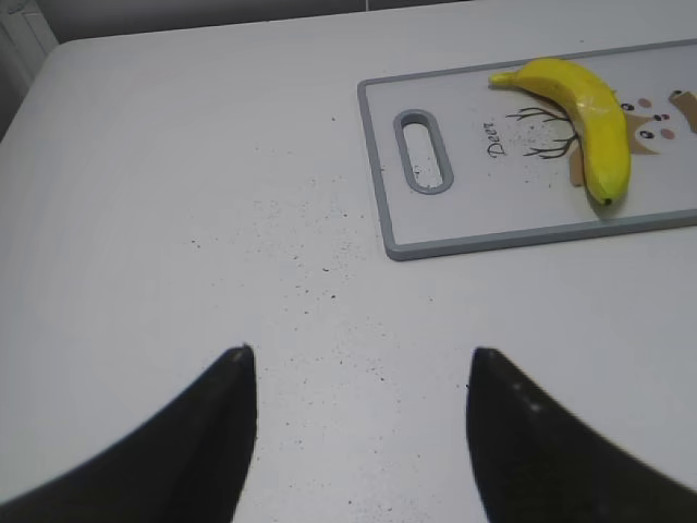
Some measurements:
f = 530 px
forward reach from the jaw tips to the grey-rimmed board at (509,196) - 32.2 centimetres.
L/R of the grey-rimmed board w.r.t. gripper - Right.
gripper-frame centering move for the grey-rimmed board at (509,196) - Right: 12.4 centimetres, down: 4.3 centimetres.
